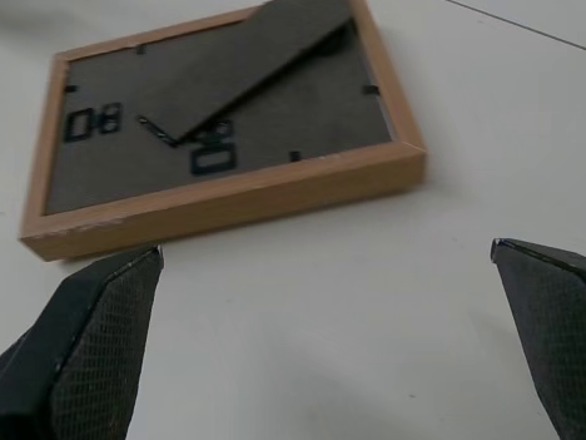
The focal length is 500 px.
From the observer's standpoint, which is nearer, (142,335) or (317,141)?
(142,335)

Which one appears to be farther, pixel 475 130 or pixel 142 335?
pixel 475 130

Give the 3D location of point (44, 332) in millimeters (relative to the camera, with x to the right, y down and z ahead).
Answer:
(-33, 15, 64)

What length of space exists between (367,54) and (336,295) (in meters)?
0.109

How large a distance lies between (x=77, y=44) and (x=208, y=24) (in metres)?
0.098

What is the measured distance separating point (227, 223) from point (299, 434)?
3.35 inches

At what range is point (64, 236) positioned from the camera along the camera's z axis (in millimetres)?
193

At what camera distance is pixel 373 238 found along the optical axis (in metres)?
0.186

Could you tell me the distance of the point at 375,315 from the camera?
16.8cm

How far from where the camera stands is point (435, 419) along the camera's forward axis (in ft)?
0.458

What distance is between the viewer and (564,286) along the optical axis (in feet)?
0.259

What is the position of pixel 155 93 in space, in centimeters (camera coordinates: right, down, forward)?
(-6.3, -5.8, 22.6)

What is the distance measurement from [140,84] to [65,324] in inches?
7.45

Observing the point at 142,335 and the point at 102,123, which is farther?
the point at 102,123

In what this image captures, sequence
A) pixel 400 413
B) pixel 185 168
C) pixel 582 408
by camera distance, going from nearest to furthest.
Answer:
pixel 582 408
pixel 400 413
pixel 185 168

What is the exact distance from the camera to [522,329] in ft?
0.311

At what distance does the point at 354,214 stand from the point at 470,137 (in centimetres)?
5.7

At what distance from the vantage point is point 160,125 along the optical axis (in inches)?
8.35

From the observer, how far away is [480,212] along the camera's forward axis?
18.2 centimetres

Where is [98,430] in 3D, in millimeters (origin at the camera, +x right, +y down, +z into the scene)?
(-27, 29, 67)

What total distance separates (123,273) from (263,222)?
122 millimetres

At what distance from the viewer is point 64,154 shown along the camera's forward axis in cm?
21.7

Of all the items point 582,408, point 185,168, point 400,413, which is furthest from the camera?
point 185,168
